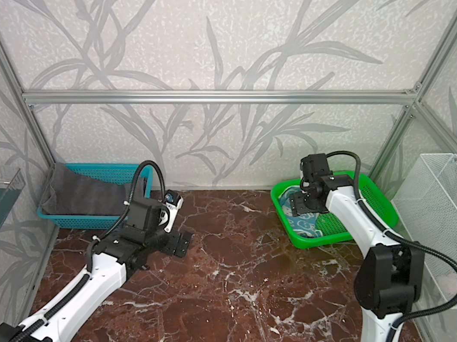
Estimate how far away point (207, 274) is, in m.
1.00
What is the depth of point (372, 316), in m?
0.59
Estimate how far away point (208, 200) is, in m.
1.20
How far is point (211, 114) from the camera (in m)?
1.04
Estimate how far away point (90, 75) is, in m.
0.94
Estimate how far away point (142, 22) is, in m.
0.83
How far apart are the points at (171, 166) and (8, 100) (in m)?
0.55
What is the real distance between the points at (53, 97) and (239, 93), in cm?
56.9
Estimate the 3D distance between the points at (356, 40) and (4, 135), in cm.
102.7
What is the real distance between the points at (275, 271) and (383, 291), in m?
0.46
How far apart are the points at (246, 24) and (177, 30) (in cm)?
18.4
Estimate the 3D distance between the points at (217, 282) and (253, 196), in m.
0.40
